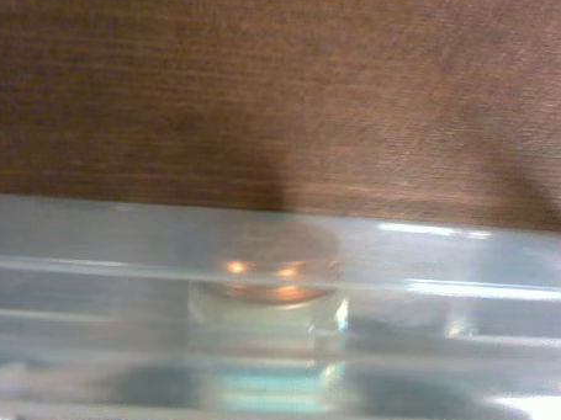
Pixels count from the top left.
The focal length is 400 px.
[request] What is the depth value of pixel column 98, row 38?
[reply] 12 centimetres.
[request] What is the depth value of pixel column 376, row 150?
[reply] 13 centimetres.
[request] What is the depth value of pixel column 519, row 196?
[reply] 14 centimetres.
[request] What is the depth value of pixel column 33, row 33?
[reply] 12 centimetres.
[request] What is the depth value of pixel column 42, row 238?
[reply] 12 centimetres.
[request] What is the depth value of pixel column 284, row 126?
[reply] 13 centimetres.
